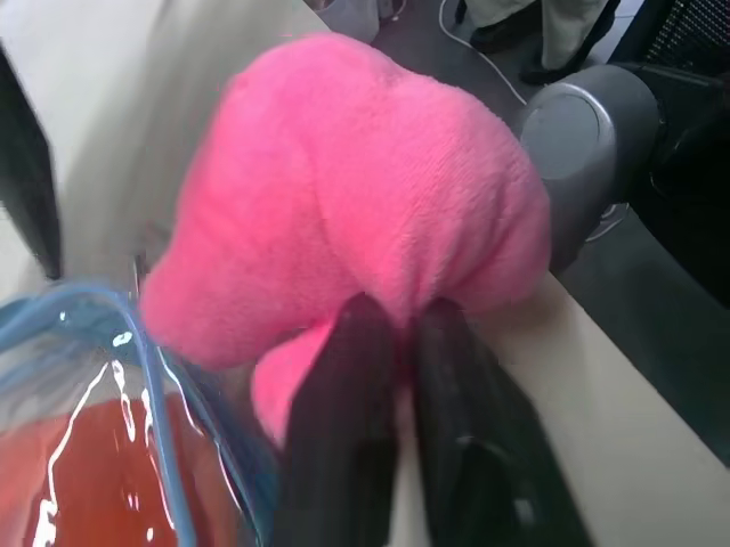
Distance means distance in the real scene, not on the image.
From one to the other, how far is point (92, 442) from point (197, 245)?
10.1 cm

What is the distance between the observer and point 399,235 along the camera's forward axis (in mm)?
79

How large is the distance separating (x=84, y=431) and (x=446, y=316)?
0.484ft

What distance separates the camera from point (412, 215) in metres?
0.08

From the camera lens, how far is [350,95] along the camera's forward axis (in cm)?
9.2

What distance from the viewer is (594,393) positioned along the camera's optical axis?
0.16 metres

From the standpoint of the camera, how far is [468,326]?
7.7 cm

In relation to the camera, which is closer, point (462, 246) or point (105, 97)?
point (462, 246)

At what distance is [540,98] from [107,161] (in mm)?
288

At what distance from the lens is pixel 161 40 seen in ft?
1.11

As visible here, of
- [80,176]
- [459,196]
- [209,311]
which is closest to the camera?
[459,196]

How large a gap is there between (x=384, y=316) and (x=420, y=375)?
0.045 feet

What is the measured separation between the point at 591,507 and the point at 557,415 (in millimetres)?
30

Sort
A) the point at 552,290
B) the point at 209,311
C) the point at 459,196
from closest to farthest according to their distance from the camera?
1. the point at 459,196
2. the point at 209,311
3. the point at 552,290

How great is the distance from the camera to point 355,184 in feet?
0.28

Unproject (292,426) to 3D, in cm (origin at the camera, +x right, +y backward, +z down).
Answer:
(-1.0, -6.2, 2.1)

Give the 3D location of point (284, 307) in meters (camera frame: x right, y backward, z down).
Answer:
(-0.018, -0.103, 0.007)

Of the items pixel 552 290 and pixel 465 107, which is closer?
pixel 465 107

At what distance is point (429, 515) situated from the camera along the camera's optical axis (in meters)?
0.07

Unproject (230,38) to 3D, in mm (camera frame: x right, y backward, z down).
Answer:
(-95, -317, -169)

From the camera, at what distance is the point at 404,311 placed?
0.08m

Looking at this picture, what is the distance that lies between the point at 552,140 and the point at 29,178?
279 mm

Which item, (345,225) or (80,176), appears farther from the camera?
(80,176)
